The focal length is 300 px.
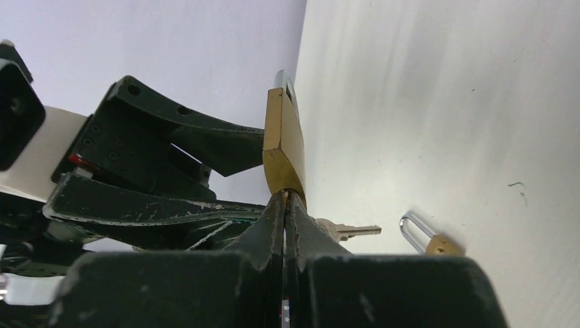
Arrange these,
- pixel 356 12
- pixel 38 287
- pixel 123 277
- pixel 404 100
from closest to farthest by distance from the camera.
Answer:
1. pixel 123 277
2. pixel 404 100
3. pixel 38 287
4. pixel 356 12

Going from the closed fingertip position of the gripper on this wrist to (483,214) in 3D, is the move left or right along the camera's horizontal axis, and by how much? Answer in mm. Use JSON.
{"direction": "right", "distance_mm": 145}

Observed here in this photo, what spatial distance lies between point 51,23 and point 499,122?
809 millimetres

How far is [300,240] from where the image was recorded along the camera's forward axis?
87 millimetres

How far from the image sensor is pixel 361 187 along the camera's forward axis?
1.281 feet

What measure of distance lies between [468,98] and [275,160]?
18.5 centimetres

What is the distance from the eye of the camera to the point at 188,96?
0.728 metres

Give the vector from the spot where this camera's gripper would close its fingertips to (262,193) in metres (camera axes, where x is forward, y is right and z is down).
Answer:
(0.717, -0.075, 0.067)

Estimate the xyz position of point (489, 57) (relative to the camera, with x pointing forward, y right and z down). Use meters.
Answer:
(0.220, 0.151, -0.081)

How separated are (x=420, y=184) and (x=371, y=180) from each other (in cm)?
8.7

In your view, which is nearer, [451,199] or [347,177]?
[451,199]

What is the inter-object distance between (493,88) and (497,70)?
0.013 meters

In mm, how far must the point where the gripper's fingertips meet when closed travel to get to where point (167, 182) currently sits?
96

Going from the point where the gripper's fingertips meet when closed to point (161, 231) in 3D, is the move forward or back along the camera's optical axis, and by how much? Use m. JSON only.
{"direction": "forward", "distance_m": 0.021}

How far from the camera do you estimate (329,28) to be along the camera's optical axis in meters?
0.534

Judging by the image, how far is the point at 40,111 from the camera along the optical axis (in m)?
0.162

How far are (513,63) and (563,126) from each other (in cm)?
5.6

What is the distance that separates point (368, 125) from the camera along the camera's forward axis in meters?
0.383

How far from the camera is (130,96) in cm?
18.2

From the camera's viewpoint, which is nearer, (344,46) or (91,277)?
(91,277)

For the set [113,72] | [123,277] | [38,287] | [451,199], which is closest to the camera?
[123,277]

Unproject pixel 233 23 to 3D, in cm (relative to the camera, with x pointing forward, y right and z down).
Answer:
(69.8, -13.0, -33.6)

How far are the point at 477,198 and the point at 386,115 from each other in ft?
0.500

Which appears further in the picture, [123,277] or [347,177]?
[347,177]

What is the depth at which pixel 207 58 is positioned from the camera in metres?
0.710

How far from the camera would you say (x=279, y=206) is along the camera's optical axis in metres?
0.121

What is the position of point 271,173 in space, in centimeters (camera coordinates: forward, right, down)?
(14.7, -0.8, 0.4)
